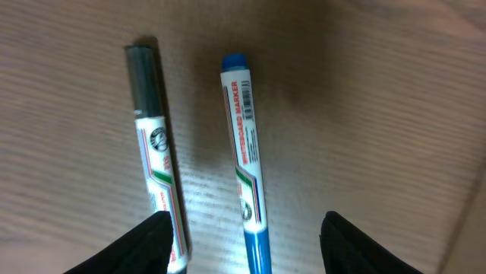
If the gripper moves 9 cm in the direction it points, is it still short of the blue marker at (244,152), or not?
no
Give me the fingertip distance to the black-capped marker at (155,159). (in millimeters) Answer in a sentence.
Right now, the black-capped marker at (155,159) is 66 mm from the gripper tips.
